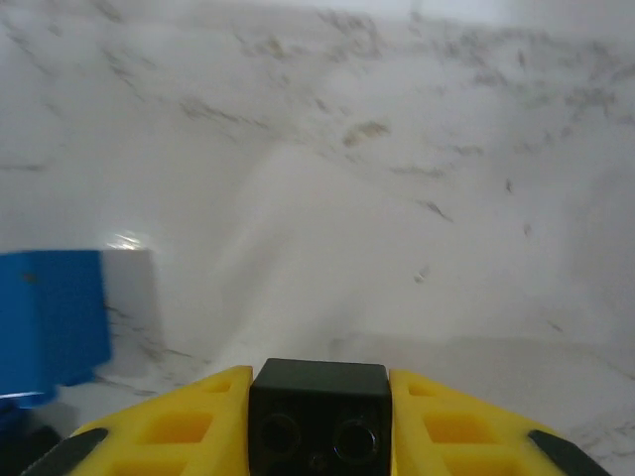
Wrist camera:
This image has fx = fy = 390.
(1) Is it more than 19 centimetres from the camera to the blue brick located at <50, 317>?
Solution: No.
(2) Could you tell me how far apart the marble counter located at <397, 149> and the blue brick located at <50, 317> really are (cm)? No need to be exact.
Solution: About 11 centimetres, straight-line.
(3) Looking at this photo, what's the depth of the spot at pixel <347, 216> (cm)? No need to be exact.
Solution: It's roughly 13 centimetres from the lens.
